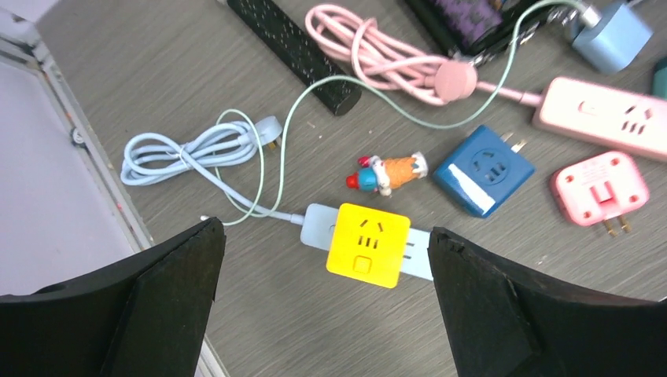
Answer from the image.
Prompt: teleop check: sideways distance from claw to the blue cube socket at (484,170)? No need to be exact. Use a full sentence.
Response: The left/right displacement of the blue cube socket at (484,170) relative to the tool tip is 0.13 m to the right.

Prompt: For the next grasp on the pink adapter at (598,186), shift left or shift right? Use a full sentence.
Response: Relative to the end effector, the pink adapter at (598,186) falls on the right.

Prompt: Estimate how much forward motion is left before the fingertips draw even with the pink adapter at (598,186). No need to be exact. Use a full sentence.
Response: Moving straight along its axis, the tool tip reaches the level of the pink adapter at (598,186) after 0.12 m.

Prompt: How far ahead, along the approach direction, is the light blue charger at (609,43) from the gripper fingers? No need to be exact. Use a full sentence.
Response: Along the tool axis, the light blue charger at (609,43) sits beyond the tool tip by 0.20 m.

Prompt: What's the sideways correction so the jaws line up with the light blue charger at (609,43)? No need to be exact. Use a full sentence.
Response: Compared with the fingertips, the light blue charger at (609,43) sits off to the side by 0.25 m to the right.

